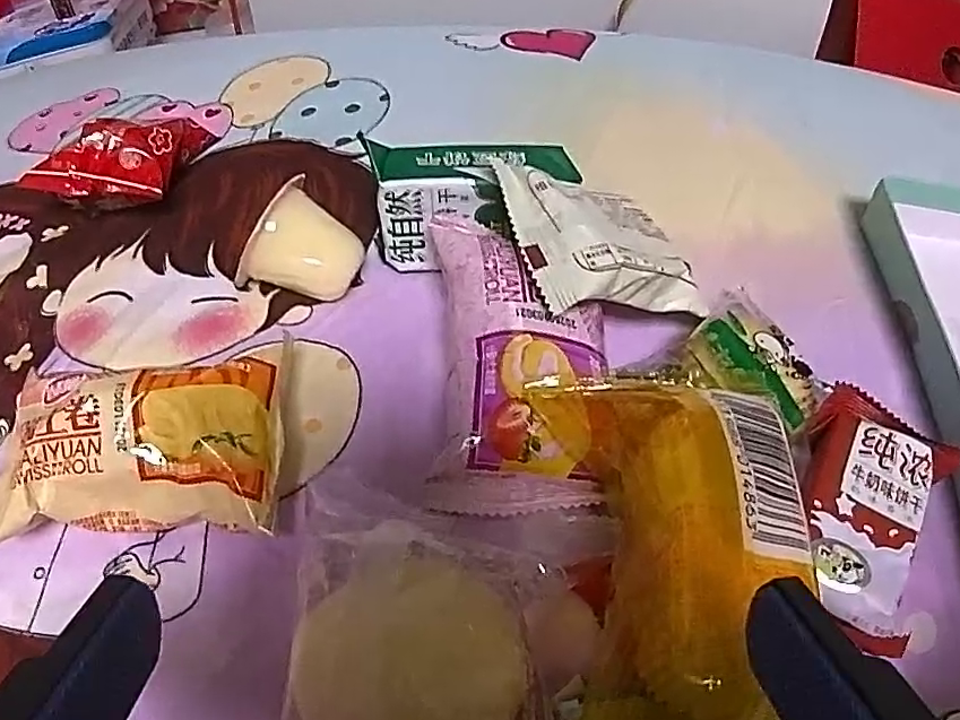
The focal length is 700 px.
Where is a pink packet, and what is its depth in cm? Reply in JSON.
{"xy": [506, 461], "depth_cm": 18.5}
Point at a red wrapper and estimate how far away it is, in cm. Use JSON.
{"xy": [122, 165], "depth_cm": 26.4}
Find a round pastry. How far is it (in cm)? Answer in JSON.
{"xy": [411, 665], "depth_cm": 15.0}
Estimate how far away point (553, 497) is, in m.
0.188
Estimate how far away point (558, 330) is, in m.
0.203
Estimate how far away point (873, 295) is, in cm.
25.6
